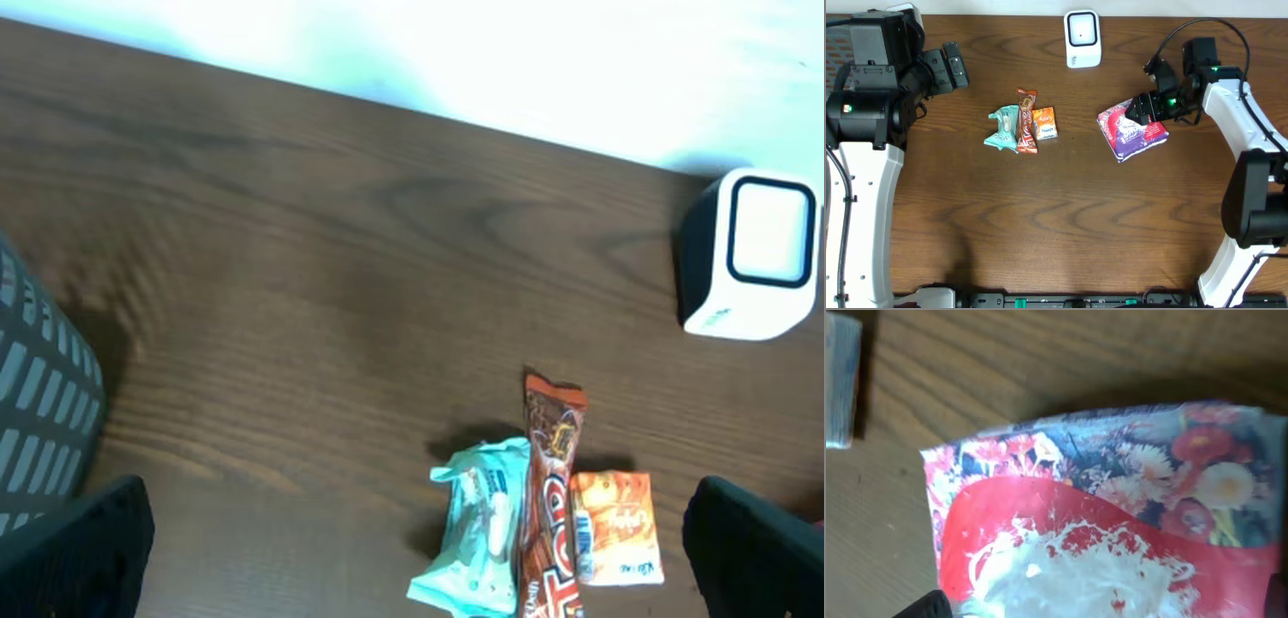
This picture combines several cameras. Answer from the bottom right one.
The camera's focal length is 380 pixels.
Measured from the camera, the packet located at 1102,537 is 4.3 inches away.
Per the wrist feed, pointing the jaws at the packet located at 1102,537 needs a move up.
